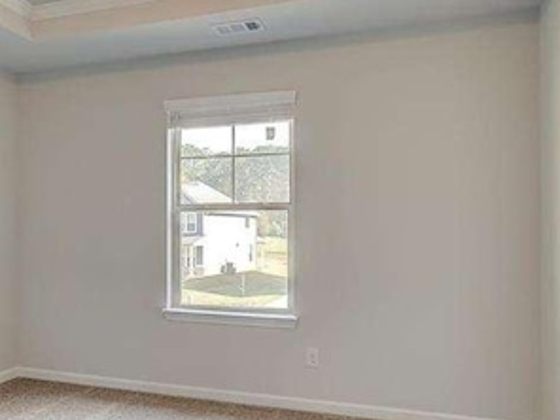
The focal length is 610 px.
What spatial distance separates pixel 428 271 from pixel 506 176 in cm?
67

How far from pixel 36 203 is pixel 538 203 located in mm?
3311

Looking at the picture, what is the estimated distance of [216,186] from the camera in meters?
4.25

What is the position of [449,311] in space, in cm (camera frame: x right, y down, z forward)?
(95, 60, 382)

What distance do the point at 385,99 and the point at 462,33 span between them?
0.54 metres

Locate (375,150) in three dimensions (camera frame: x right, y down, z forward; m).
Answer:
(0.55, -0.36, 3.93)

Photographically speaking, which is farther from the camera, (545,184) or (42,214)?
(42,214)

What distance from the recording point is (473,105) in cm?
382

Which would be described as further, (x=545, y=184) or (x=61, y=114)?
(x=61, y=114)

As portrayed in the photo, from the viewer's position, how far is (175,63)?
13.8ft

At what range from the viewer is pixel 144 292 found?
4.24 metres

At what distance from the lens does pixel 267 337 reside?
159 inches

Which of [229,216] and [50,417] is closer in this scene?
[50,417]

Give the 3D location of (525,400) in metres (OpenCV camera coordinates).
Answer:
(1.33, 1.07, 3.72)

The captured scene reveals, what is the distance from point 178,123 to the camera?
424 centimetres

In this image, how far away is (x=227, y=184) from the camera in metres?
4.23

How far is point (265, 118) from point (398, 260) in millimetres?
1231

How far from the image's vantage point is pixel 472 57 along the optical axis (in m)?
3.83

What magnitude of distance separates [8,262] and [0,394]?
1.01m

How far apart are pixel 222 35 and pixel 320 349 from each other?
6.80ft

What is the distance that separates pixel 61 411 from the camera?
3623 millimetres
